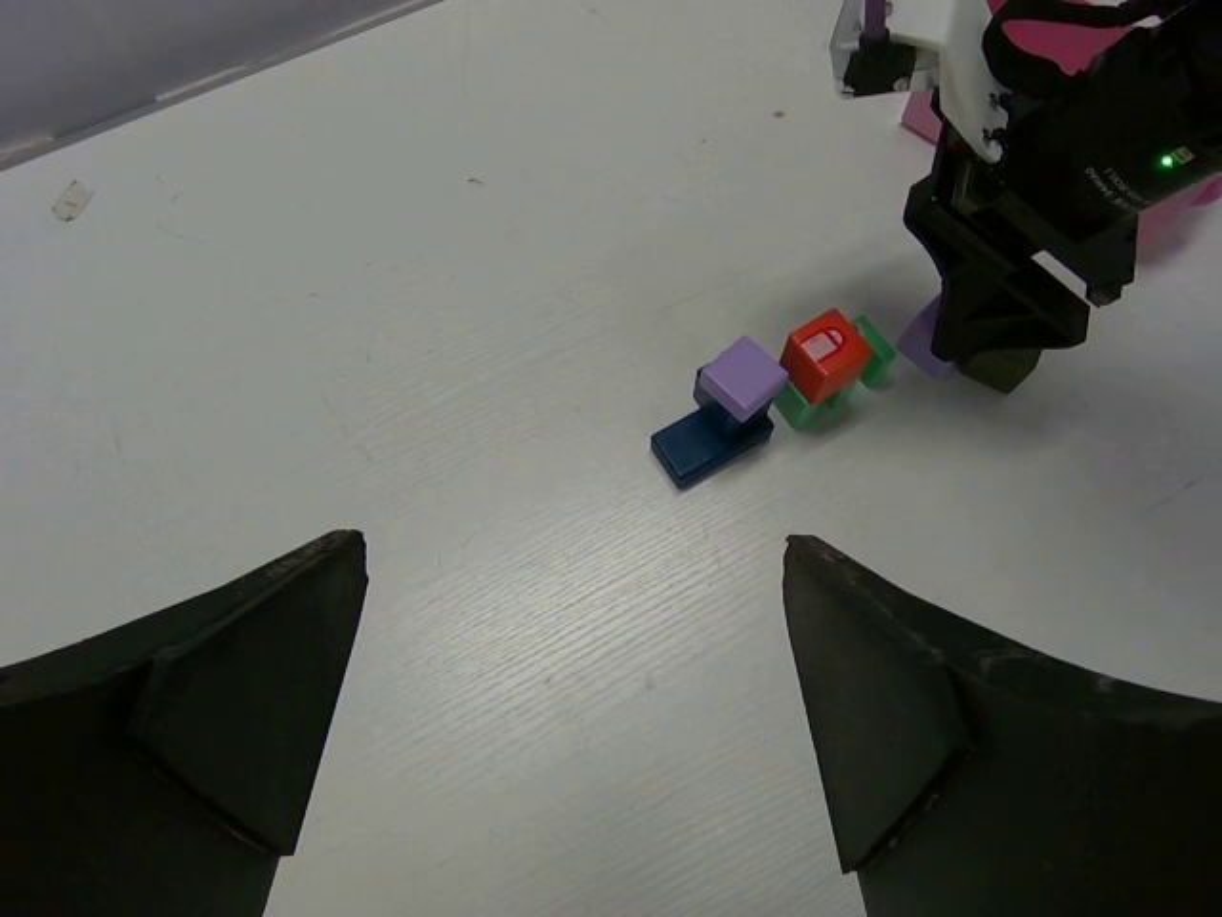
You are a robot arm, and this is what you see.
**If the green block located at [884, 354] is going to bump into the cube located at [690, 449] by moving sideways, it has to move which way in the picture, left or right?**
Left

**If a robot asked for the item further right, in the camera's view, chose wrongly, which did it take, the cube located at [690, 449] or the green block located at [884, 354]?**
The cube

